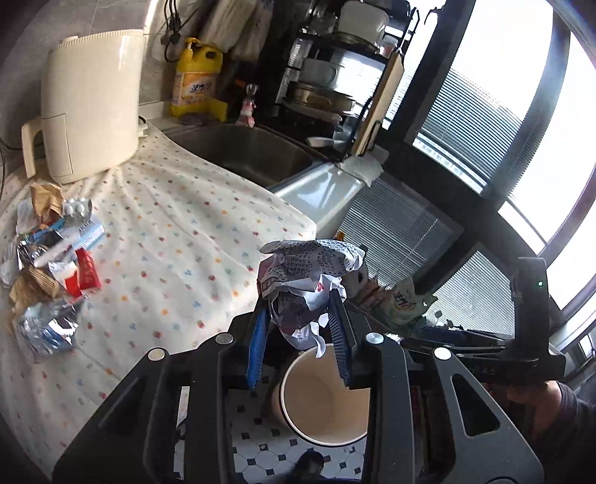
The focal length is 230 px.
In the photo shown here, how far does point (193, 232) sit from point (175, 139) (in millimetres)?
362

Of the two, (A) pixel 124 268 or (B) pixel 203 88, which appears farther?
(B) pixel 203 88

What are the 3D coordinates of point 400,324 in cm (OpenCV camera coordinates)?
(45.3, 38.0, 88.8)

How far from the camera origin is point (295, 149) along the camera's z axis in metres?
0.592

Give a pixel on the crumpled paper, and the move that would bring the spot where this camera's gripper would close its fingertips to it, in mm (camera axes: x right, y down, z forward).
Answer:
(309,268), offset (6, -20, -17)

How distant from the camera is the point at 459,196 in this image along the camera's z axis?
0.645 meters

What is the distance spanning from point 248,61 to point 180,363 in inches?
31.39

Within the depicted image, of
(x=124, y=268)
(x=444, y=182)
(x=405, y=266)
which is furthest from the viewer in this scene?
(x=405, y=266)

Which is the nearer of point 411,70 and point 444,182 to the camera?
point 411,70

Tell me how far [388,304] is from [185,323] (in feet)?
2.877

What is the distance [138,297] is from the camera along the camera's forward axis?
0.615 ft

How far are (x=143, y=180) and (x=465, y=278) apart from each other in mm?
1084

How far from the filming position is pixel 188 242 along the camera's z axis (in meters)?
0.258

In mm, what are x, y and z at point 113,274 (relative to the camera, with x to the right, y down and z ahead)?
(-202, 40, 190)

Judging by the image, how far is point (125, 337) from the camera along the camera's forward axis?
0.155 m

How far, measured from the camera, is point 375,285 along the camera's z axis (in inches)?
35.01

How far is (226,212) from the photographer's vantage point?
307 millimetres

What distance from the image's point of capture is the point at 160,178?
12.62 inches
